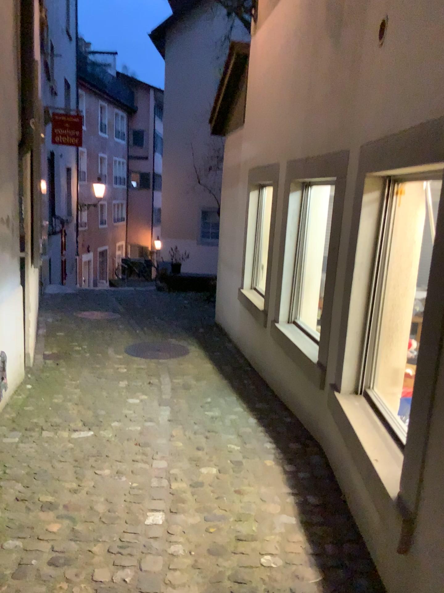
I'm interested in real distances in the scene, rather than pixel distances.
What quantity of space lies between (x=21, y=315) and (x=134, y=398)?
1.17 m

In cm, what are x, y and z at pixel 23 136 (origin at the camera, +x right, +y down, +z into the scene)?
(-154, -119, 378)

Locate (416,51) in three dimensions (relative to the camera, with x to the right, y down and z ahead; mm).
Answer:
(712, -870, 1770)

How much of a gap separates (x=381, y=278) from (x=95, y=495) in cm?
181

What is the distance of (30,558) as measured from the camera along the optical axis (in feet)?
6.22

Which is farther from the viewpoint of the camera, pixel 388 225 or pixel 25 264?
pixel 25 264

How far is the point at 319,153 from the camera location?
3.16 meters

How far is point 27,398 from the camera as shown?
3.54 meters

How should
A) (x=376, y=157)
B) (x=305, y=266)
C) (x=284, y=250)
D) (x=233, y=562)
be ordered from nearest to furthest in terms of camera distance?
(x=233, y=562), (x=376, y=157), (x=305, y=266), (x=284, y=250)

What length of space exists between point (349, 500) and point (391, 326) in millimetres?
886

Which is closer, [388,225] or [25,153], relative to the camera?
[388,225]

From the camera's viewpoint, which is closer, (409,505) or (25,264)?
(409,505)

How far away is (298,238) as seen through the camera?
3920 millimetres

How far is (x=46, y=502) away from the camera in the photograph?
7.42 ft

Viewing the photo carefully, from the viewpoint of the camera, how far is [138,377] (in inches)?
165

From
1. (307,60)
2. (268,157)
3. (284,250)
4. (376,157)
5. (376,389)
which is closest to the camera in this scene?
(376,157)

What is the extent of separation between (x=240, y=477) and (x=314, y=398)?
79 centimetres

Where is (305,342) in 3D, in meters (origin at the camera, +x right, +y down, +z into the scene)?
(0.59, 0.37, 3.41)

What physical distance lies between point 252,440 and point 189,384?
116cm

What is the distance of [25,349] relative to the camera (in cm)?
403

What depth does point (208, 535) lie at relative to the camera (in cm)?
208

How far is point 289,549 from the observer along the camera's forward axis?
200 centimetres

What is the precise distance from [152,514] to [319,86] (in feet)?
8.88
